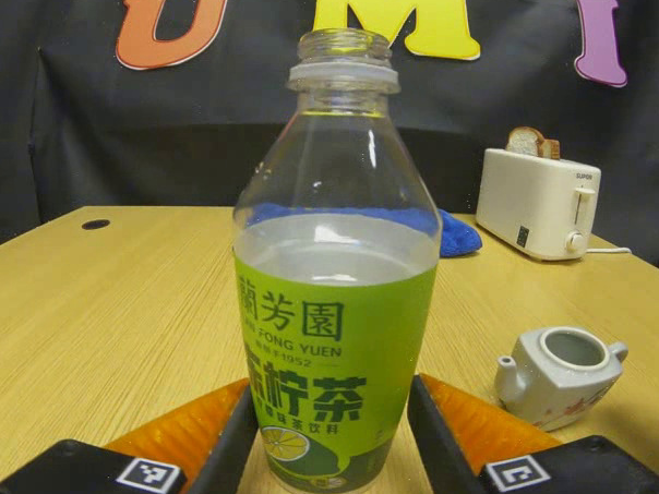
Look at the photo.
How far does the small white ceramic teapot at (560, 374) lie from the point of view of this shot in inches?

5

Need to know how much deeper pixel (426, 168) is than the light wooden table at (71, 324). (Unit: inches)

14

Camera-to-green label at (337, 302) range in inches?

3

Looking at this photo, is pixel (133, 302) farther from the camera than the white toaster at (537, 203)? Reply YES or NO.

NO

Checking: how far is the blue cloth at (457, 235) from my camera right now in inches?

18

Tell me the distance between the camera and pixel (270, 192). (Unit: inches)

4

